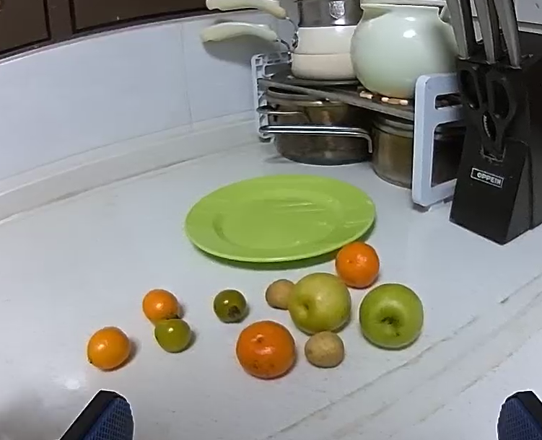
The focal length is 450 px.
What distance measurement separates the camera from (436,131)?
0.496 meters

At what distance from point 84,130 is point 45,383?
18.91 inches

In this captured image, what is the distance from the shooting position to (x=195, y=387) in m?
0.310

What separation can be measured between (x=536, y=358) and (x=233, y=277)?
290 mm

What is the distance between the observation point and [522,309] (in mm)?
345

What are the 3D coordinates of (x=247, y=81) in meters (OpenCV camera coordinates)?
(-0.047, -0.258, 0.800)

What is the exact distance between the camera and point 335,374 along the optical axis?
12.15 inches

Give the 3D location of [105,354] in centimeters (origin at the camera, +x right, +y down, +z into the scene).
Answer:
(-13.3, 10.3, 32.2)

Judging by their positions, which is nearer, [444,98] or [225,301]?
[225,301]

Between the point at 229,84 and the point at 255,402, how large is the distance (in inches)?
24.54

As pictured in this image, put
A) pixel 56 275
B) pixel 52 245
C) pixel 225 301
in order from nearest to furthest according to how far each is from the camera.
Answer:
pixel 225 301
pixel 56 275
pixel 52 245

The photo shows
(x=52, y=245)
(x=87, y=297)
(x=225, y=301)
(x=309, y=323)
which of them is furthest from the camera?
(x=52, y=245)

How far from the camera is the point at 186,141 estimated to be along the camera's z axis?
2.534 feet

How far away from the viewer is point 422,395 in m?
0.279

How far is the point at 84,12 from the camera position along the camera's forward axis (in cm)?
66.7

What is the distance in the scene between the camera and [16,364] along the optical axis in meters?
0.341

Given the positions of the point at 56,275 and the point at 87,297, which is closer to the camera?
the point at 87,297

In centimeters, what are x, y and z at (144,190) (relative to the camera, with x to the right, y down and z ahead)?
(-19.8, -4.9, 67.8)

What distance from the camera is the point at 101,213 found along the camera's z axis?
0.618 m

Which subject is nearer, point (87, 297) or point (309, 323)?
point (309, 323)

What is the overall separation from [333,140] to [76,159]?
42.6 cm

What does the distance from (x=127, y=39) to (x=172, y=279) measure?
1.459 ft

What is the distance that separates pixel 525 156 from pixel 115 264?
1.506 ft
